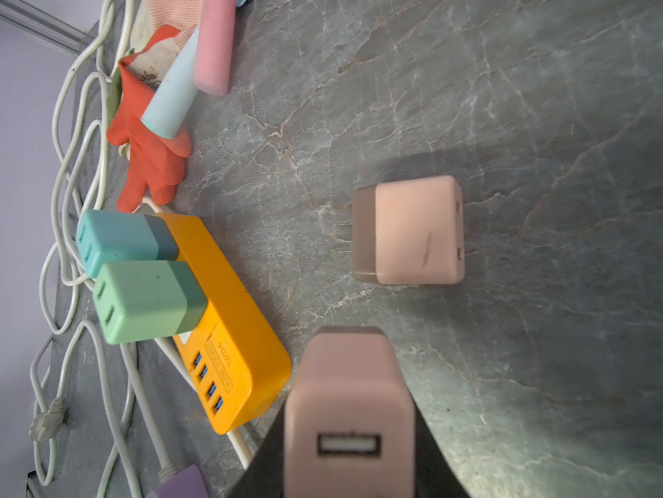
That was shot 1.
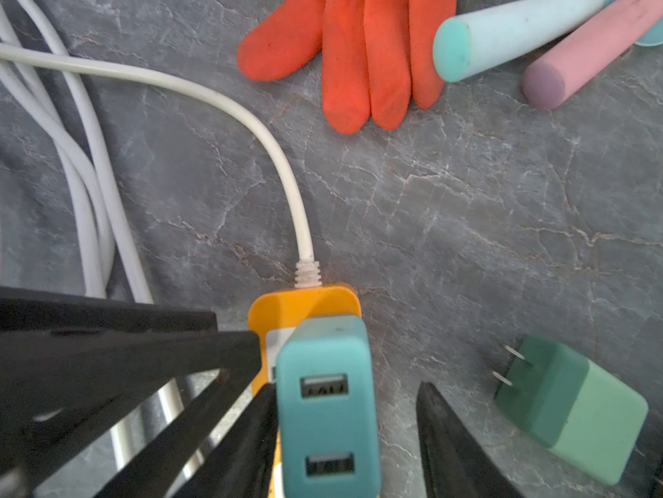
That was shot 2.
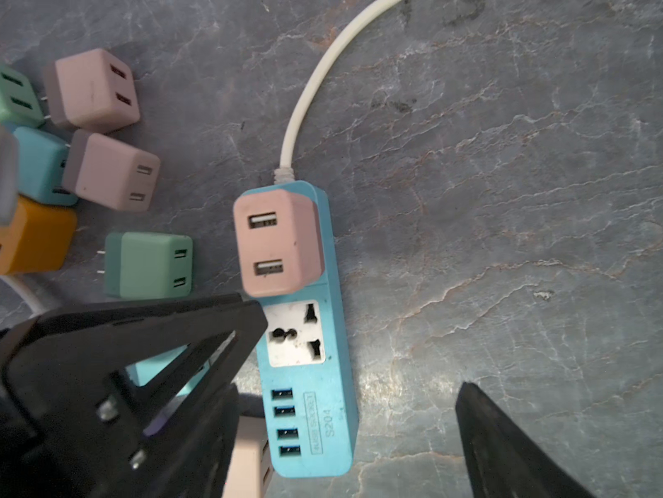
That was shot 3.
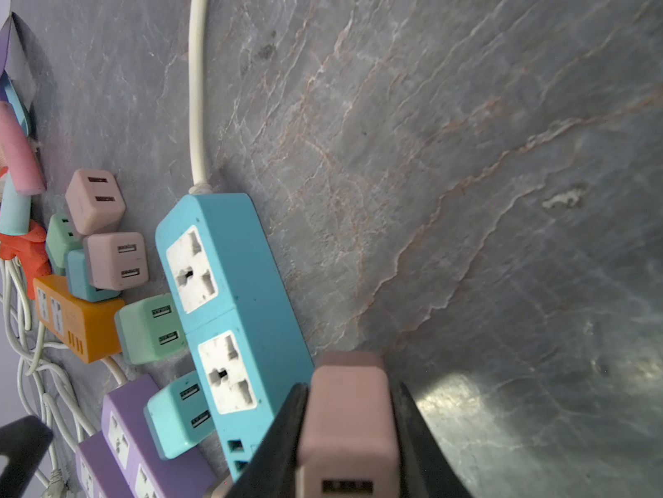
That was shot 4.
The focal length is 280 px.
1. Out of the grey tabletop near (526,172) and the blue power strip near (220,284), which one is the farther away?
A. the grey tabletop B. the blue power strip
B.
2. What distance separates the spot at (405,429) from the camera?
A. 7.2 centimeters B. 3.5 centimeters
A.
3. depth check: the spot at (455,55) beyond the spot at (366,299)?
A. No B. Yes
A.
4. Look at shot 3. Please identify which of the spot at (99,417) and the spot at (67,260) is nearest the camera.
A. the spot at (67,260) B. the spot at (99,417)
B.
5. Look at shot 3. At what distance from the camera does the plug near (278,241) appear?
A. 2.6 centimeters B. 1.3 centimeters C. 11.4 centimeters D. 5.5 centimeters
C.
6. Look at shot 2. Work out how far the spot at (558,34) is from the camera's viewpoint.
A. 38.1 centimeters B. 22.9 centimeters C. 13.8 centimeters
C.
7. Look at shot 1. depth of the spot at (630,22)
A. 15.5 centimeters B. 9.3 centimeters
B.
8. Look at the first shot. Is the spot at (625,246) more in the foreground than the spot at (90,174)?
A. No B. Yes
B.
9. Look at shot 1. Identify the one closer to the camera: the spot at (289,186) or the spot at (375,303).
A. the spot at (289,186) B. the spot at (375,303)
B.
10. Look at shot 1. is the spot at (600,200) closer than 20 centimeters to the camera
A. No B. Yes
B.
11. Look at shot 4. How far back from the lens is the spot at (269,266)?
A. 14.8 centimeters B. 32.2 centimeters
A.
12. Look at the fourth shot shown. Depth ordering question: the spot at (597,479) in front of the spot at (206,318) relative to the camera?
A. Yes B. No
A.
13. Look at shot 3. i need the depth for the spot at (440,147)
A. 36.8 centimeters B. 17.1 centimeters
B.
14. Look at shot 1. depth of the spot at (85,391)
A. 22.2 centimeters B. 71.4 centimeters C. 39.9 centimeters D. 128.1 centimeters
C.
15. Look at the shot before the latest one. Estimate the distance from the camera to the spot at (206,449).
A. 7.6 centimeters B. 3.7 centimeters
A.
